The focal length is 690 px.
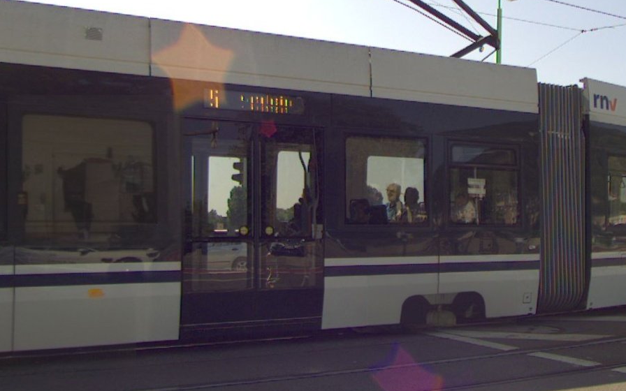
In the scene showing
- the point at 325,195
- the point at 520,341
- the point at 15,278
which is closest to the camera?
the point at 15,278

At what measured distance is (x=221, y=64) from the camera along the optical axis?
309 inches

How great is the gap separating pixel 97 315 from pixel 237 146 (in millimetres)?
3227

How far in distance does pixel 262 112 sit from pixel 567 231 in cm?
520

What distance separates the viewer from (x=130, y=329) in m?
7.33

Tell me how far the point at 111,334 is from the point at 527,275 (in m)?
5.77

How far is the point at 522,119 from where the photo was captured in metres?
9.78

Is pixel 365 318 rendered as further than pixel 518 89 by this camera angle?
No

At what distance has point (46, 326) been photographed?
6.96 m

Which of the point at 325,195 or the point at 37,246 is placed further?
the point at 325,195

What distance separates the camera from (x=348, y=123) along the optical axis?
850cm

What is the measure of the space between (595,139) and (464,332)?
4073mm

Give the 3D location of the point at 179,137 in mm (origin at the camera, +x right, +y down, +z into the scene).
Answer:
(-1822, -761, 9474)

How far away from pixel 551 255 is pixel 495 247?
1.12 meters

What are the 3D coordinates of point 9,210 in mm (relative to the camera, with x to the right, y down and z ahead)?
(-3243, 159, 7441)

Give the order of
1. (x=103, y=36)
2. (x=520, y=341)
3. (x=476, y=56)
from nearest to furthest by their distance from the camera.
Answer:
(x=103, y=36)
(x=520, y=341)
(x=476, y=56)

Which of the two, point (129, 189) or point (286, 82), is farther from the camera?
point (286, 82)

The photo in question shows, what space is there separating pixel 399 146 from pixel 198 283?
4910mm

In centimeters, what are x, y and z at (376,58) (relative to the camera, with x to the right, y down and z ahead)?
(81, -166, 877)

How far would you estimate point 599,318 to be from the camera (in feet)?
31.9

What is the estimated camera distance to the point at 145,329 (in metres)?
7.41

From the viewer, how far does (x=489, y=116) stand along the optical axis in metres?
9.55

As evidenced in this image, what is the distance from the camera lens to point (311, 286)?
327 inches
